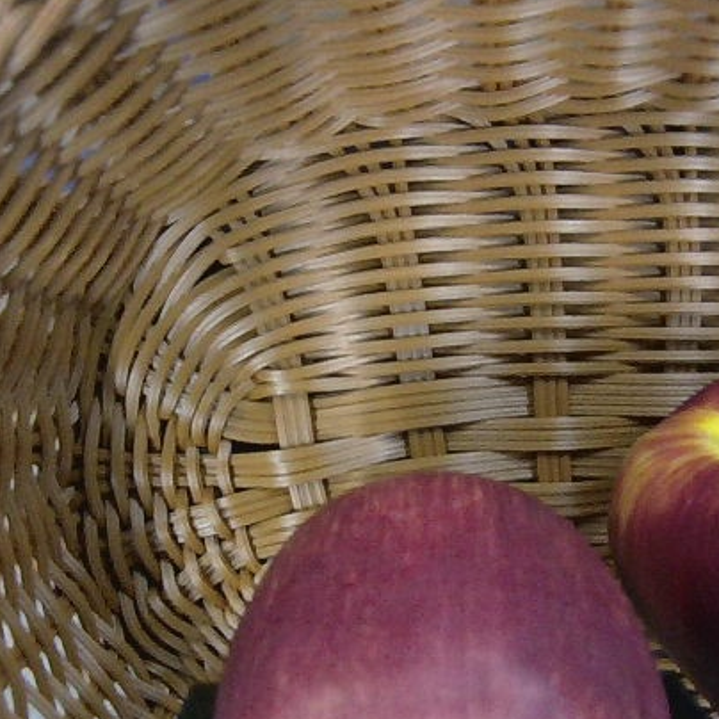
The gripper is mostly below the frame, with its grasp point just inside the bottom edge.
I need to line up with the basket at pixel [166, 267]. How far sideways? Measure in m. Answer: left by 0.060 m
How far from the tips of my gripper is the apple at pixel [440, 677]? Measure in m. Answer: 0.049 m
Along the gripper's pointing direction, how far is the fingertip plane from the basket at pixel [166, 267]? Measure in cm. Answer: 4.0 cm
